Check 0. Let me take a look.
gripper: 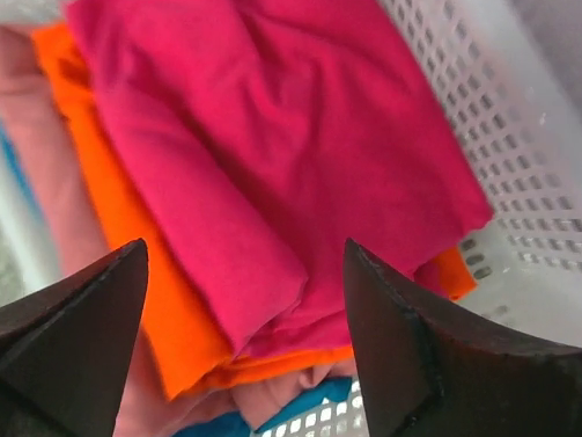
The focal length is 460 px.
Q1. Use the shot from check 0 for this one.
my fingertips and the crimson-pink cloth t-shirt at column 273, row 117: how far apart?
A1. Distance is 92mm.

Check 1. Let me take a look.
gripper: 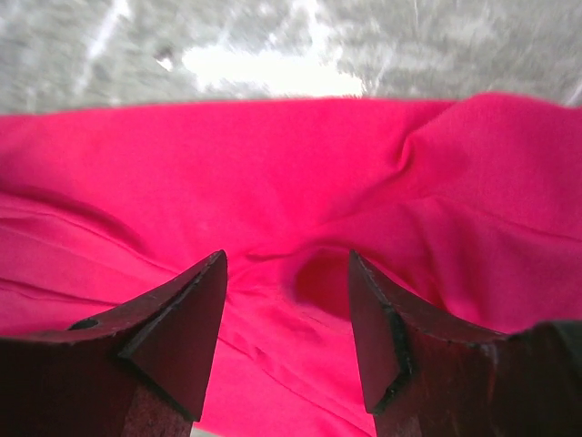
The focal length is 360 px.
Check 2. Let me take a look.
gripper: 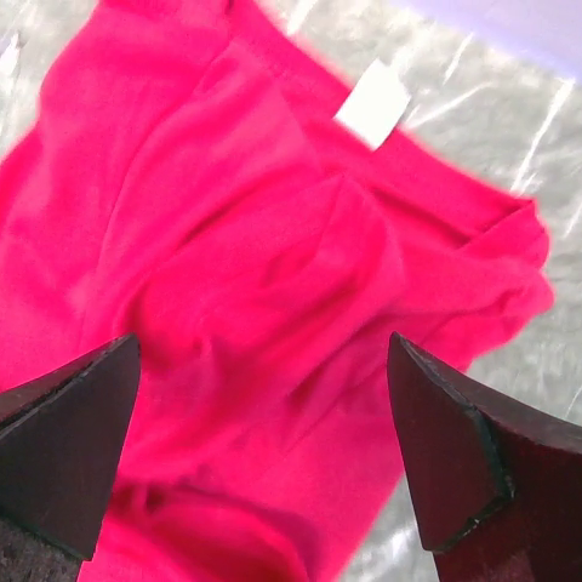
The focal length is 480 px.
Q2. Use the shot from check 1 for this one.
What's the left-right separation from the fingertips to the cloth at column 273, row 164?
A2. I'd say 9mm left.

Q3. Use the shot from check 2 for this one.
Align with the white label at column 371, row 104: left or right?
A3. Right, I think.

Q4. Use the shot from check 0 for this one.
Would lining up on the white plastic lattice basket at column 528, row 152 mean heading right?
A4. Yes.

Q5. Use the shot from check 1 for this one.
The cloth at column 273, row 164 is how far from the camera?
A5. Approximately 196mm.

